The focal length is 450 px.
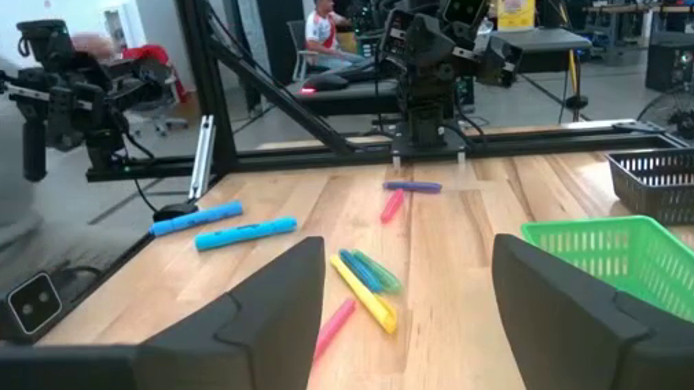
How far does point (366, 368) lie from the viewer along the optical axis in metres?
0.34

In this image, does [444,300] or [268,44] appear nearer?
[444,300]

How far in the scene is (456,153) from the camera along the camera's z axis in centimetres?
72.4

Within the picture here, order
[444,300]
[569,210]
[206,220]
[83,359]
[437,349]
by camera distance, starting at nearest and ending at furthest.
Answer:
1. [83,359]
2. [437,349]
3. [444,300]
4. [569,210]
5. [206,220]

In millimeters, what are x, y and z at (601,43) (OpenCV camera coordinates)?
(3144, -1874, 5225)

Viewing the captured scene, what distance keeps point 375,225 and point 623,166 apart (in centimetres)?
31.6

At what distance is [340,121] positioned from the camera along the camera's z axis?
115.3 centimetres

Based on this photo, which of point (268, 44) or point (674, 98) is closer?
point (674, 98)

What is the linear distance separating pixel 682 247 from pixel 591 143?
428 millimetres

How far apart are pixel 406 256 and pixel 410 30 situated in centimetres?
27.0

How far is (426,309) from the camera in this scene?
1.276 feet

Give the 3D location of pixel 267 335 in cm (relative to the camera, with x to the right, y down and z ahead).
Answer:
(-1.1, 1.9, 6.3)

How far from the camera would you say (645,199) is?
0.46 m

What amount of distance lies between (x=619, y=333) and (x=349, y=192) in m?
0.60

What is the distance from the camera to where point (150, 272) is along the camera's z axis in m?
0.51

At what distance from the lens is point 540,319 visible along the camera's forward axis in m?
0.08

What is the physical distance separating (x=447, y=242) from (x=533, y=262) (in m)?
0.41

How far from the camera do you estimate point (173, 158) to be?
87.4cm

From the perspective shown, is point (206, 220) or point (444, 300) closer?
point (444, 300)

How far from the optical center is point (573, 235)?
0.38 meters

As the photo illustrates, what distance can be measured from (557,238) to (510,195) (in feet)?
0.66

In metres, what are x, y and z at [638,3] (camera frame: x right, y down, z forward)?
(3.270, -2.147, 4.691)

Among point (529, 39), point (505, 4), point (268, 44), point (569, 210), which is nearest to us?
point (569, 210)
